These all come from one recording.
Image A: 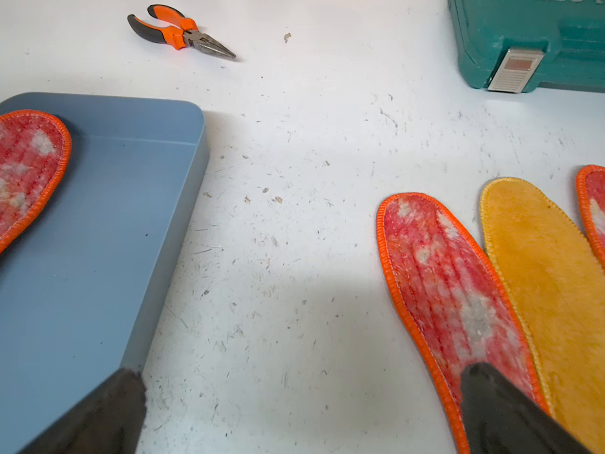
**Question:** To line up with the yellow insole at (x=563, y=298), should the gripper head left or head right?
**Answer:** right

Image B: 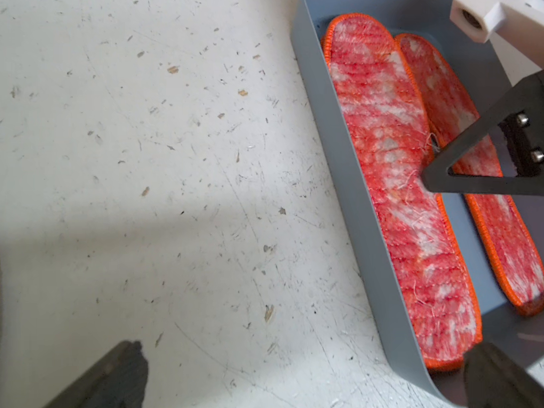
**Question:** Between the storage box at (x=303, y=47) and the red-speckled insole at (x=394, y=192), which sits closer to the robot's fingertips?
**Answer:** red-speckled insole

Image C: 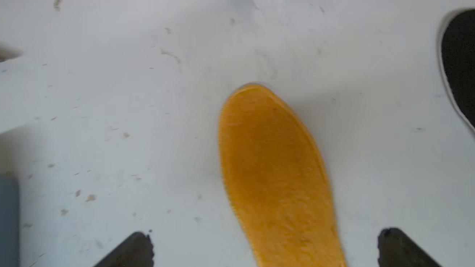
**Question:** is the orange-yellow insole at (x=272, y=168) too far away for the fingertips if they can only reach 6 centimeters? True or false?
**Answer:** true

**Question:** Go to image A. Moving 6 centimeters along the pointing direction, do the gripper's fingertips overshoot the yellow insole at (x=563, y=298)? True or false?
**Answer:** false

